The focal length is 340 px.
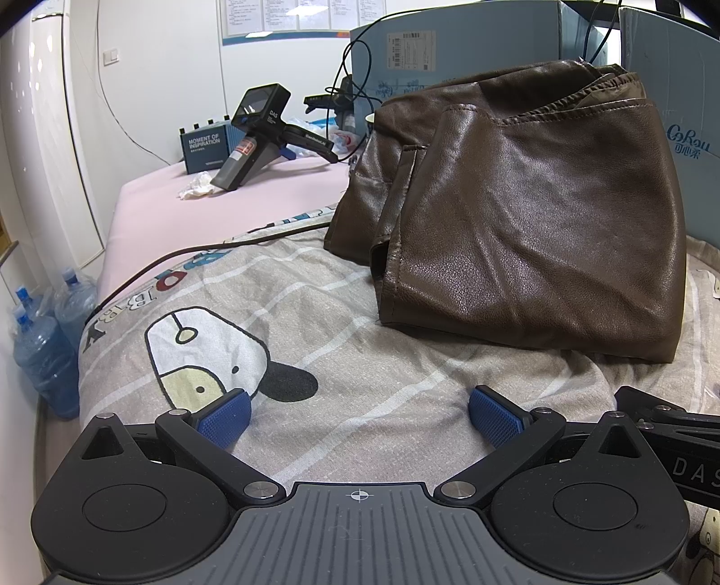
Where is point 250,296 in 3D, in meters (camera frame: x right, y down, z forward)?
(-0.071, -0.008, 0.203)

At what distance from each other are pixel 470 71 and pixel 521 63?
0.293 feet

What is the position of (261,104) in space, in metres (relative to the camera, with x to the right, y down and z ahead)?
(-0.150, -0.303, 0.414)

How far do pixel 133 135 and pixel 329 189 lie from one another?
152.0 cm

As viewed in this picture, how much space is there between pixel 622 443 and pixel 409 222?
0.439ft

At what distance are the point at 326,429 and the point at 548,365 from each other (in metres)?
0.12

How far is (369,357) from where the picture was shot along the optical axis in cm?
16.5

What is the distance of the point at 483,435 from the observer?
0.12 meters

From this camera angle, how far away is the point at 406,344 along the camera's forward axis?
0.557ft

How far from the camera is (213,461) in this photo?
6.8cm

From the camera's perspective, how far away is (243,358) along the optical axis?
162mm

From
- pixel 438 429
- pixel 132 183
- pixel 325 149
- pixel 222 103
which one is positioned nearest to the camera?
pixel 438 429

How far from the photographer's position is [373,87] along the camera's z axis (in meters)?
0.54

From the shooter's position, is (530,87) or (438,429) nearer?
(438,429)

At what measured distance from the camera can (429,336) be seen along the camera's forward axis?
0.568ft

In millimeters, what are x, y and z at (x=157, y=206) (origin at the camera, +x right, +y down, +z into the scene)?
(-325, -162, 440)

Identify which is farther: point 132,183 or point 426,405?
point 132,183

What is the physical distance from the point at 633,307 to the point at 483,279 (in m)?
0.09

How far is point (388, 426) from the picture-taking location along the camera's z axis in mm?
133

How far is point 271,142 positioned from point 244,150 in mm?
45

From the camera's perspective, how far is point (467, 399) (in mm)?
143

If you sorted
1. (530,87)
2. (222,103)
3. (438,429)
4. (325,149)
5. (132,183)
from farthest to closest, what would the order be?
1. (222,103)
2. (132,183)
3. (325,149)
4. (530,87)
5. (438,429)
